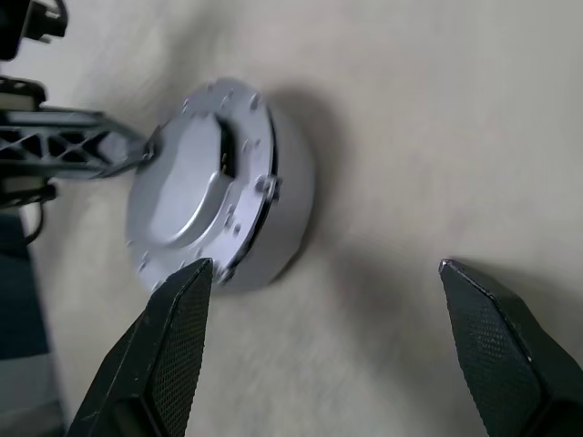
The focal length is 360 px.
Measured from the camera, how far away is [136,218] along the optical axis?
15.1 centimetres

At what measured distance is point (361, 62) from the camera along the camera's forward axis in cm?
13.9

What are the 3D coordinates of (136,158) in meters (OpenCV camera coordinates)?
(-0.065, -0.025, 0.152)

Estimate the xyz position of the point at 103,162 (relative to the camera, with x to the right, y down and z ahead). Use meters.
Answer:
(-0.079, -0.023, 0.151)

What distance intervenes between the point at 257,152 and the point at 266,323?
0.066 m

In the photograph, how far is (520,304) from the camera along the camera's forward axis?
0.241 feet

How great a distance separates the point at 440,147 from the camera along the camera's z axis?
0.113 m

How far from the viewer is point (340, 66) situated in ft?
0.474

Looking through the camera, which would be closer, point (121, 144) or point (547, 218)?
point (547, 218)

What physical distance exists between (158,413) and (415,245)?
83 mm

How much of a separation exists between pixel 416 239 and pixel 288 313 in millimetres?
55

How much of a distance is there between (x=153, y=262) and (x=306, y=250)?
0.192 ft

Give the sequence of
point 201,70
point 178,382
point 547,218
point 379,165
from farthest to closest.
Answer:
point 201,70 → point 379,165 → point 547,218 → point 178,382

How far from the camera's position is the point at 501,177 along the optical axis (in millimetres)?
101

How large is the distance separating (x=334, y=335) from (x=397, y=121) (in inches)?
3.01

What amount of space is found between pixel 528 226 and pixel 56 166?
0.172m

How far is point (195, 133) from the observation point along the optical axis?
136 millimetres

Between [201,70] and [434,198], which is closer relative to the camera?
[434,198]

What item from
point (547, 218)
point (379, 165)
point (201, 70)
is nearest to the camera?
point (547, 218)

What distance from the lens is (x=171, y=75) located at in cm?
23.3

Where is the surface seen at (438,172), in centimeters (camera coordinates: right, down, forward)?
(4.7, -1.4, 11.2)

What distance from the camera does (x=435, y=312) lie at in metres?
0.103

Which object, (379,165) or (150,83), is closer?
(379,165)
